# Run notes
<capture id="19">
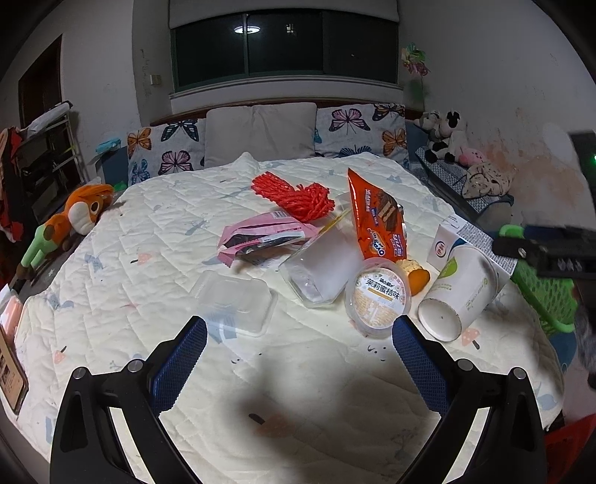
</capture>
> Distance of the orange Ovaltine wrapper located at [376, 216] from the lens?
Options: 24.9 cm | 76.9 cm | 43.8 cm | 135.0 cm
24.9 cm
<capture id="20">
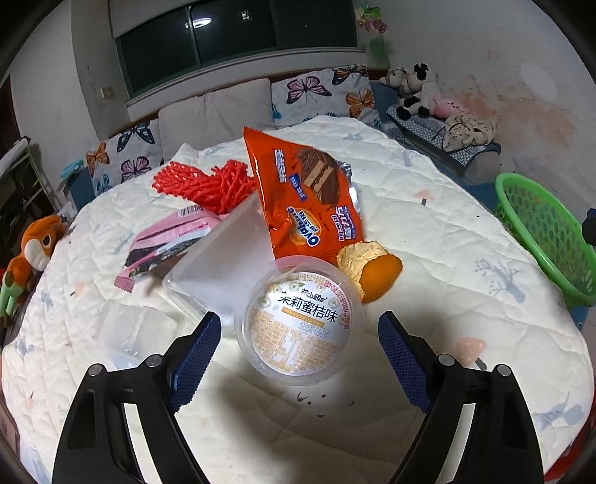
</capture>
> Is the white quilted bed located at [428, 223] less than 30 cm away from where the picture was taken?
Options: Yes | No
Yes
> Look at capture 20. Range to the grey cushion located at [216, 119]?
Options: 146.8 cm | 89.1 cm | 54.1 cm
89.1 cm
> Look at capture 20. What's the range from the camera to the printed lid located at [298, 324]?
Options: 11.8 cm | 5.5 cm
11.8 cm
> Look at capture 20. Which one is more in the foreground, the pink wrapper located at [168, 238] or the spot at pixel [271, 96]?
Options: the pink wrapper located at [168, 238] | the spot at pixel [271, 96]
the pink wrapper located at [168, 238]
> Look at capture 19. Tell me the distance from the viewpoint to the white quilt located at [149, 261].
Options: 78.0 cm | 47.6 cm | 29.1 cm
29.1 cm
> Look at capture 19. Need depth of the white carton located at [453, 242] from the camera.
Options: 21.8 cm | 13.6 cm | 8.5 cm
21.8 cm
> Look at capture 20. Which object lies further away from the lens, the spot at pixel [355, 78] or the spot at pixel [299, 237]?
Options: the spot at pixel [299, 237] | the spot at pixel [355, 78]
the spot at pixel [355, 78]
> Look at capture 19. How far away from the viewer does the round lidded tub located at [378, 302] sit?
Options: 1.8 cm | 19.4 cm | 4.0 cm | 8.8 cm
19.4 cm
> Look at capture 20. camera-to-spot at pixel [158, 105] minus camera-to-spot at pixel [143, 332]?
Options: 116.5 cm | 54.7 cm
116.5 cm
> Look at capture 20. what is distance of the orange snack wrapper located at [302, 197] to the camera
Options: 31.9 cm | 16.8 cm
16.8 cm
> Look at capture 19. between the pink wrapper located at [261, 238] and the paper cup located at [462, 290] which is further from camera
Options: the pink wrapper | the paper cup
the pink wrapper
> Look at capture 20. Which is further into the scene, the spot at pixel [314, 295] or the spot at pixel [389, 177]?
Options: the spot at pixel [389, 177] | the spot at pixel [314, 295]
the spot at pixel [389, 177]
